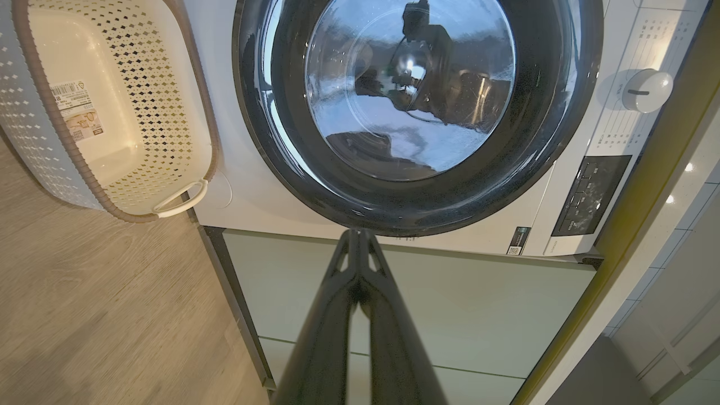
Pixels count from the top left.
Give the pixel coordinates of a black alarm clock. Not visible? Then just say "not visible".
not visible
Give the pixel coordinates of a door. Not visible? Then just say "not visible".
(562, 113)
